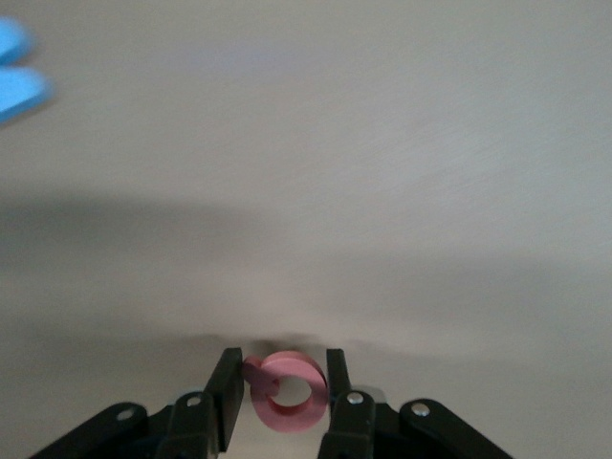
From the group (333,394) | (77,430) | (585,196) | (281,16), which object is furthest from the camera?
(585,196)

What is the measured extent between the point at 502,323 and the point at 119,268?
186 millimetres

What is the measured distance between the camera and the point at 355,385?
0.592ft

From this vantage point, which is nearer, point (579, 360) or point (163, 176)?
point (163, 176)

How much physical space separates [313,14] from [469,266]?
0.452 feet

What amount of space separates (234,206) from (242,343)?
0.06 m

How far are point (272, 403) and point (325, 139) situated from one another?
117mm

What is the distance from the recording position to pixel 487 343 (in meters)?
0.19

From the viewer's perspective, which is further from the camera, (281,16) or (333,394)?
(281,16)

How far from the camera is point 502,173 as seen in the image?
178 mm

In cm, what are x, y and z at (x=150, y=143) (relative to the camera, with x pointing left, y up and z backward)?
(6.8, 3.8, -16.0)

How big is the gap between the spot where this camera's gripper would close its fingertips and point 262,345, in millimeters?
16

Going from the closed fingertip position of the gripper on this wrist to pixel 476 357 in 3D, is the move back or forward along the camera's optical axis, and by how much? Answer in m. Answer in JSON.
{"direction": "forward", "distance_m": 0.022}

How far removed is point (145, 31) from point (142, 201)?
0.07 metres

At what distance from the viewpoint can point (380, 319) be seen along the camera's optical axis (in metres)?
0.18

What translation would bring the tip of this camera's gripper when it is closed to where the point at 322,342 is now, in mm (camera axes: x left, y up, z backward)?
(-18, 6, -13)

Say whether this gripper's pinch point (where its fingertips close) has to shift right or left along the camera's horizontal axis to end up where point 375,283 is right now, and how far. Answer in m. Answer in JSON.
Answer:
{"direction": "right", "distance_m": 0.043}

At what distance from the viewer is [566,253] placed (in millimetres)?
186

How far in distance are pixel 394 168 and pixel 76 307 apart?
15.7 centimetres

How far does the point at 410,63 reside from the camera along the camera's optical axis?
16.8 centimetres

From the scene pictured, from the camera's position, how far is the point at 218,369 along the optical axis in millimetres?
137

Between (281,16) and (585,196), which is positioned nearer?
(281,16)

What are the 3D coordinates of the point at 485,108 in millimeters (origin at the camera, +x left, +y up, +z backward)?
(-84, 58, -174)

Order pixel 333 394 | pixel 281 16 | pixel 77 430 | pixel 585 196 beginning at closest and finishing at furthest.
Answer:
pixel 77 430 → pixel 333 394 → pixel 281 16 → pixel 585 196

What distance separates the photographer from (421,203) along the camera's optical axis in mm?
175

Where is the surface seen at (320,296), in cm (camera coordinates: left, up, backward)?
(-0.6, -3.1, -17.5)

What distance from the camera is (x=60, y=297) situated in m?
0.16
